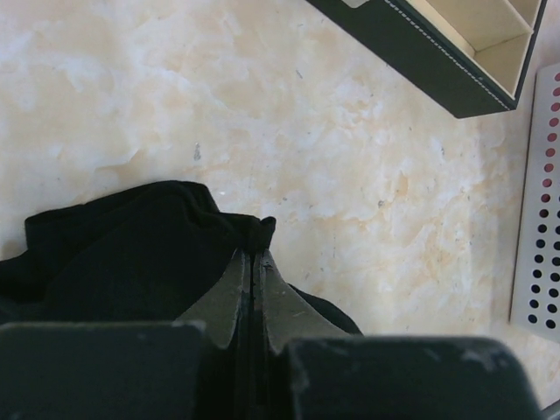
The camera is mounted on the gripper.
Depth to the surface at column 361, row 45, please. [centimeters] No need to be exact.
28 centimeters.
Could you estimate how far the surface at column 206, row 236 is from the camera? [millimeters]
215 millimeters.
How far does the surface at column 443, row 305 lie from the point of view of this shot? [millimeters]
352 millimeters.
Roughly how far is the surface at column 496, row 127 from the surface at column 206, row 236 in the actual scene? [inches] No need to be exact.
12 inches.
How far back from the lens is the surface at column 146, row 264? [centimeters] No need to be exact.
20 centimeters.
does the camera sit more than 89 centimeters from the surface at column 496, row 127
No.
